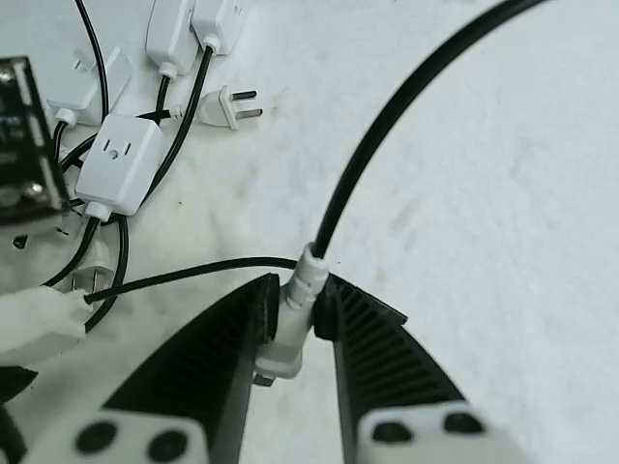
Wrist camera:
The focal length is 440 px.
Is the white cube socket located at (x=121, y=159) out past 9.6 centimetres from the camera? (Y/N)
Y.

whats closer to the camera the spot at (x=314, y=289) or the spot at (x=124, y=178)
spot at (x=314, y=289)

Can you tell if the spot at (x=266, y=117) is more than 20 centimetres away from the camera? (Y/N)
Y.

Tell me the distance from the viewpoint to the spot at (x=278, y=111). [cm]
26.1

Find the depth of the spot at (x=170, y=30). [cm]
25.2

